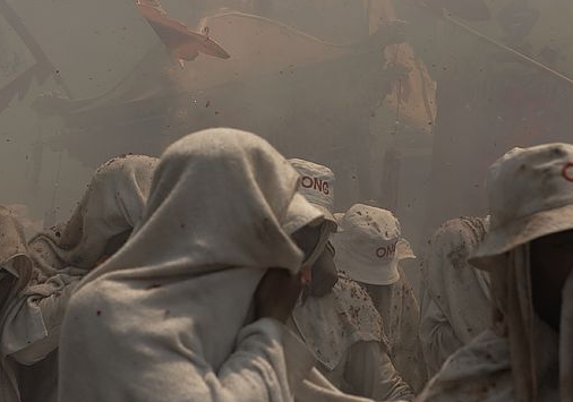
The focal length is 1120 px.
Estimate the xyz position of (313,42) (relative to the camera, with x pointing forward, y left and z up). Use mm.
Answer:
(13768, -327, 1944)

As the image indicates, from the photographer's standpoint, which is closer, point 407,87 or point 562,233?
point 562,233

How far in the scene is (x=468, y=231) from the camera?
516cm

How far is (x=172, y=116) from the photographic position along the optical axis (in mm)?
13282

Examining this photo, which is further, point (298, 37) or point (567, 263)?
point (298, 37)

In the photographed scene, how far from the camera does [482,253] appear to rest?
2.40 meters

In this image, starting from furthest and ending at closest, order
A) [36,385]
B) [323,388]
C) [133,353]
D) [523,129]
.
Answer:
[523,129], [36,385], [323,388], [133,353]

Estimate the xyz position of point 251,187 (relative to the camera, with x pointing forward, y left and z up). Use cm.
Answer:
(243, 7, 3)

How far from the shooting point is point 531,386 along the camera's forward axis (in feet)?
7.71

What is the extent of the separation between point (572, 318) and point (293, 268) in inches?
24.2

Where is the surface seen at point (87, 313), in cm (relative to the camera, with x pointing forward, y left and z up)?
(235, 41, -23)

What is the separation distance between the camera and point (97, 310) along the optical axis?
92.4 inches

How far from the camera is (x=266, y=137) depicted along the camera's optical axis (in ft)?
42.4

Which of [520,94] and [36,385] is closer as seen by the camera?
[36,385]

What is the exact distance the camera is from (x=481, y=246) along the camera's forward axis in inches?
96.0

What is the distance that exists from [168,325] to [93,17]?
12.5 m

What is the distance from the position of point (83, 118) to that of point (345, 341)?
960 cm

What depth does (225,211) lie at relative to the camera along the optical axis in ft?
7.95

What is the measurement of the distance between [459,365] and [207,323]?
57 centimetres

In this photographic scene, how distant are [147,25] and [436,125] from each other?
150 inches

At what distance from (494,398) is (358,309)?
2.47 meters

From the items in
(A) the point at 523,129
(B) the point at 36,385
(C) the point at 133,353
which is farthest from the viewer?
(A) the point at 523,129

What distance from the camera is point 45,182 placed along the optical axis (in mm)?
13670
